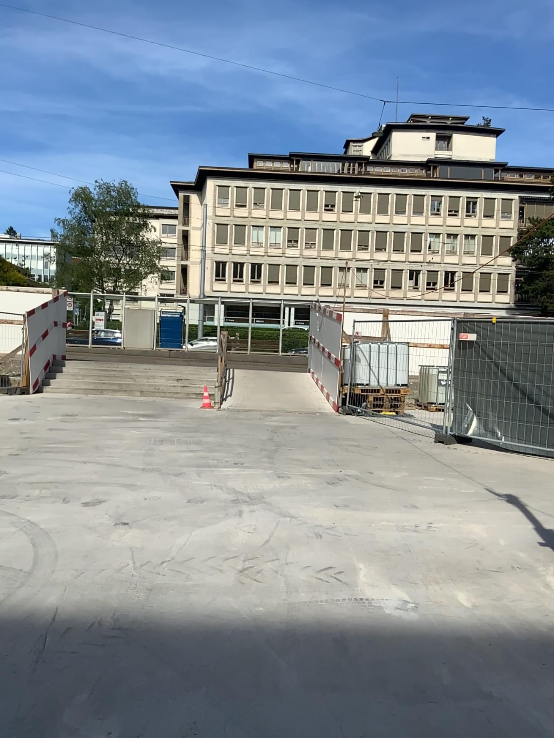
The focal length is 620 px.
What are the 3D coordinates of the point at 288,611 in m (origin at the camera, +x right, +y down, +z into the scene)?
(0.07, 1.46, 3.58)

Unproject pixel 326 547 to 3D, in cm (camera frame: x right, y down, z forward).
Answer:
(38, 141, 464)

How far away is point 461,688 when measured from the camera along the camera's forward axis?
9.47 feet

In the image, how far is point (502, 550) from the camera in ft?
15.6

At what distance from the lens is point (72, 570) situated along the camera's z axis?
398cm

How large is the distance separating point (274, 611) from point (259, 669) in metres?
0.60

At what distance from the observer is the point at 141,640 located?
3160mm

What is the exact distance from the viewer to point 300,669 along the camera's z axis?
9.84 ft

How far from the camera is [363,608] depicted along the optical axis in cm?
366

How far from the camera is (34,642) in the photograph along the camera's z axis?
307 centimetres

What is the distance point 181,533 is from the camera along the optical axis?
4.80 meters

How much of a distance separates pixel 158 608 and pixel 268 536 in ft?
4.68

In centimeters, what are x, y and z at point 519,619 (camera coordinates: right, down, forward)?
(142, 151, 359)

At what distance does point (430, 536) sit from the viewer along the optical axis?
5.00 meters
